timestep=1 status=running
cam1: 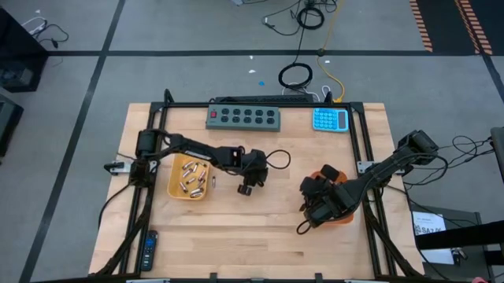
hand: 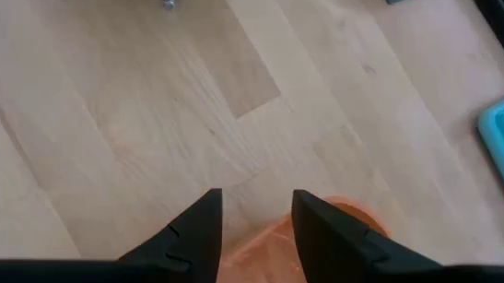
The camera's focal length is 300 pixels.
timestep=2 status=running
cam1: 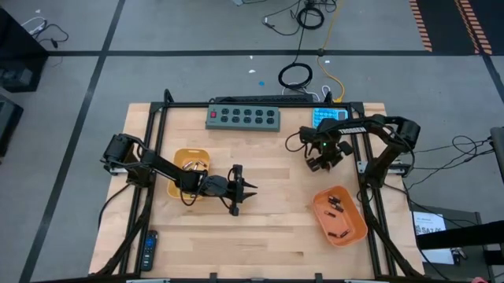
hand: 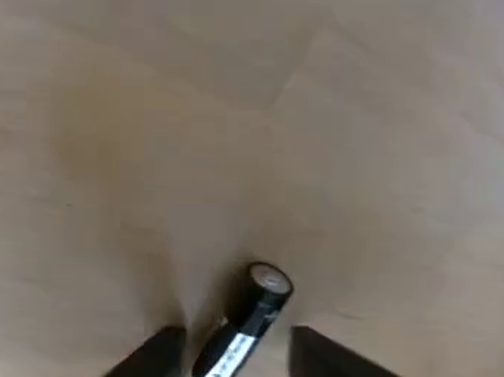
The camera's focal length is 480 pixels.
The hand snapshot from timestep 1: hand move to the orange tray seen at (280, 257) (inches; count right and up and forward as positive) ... 1.0, -3.9, 3.4
